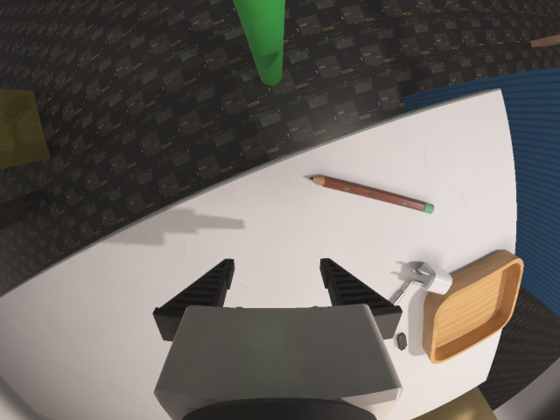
For the tray at pixel (472, 306) and point (229, 206), how much farther from the camera is the first? In inches, please. Digits only. 1.6
For the plug at pixel (401, 293) and the pencil at pixel (373, 193), how much farther from the camera is the first? In inches, please. Digits only. 1.4
For point (394, 266) and point (267, 372), how much farther from the camera is the first? In inches, please. Digits only. 7.0
For point (72, 243) and point (52, 381), how much farther from the camera is the first? In inches, please. Digits only. 30.6
What's nearer the camera in this picture, point (248, 129) or point (395, 412)? point (395, 412)
If I drew a straight line from the plug at pixel (401, 293) to the tray at pixel (472, 306), how long would it be? In inches, please. Digits only. 5.7
Report the point-to-point distance between point (267, 372) and the pencil at pixel (373, 193). In inches, please. Digits only. 7.2
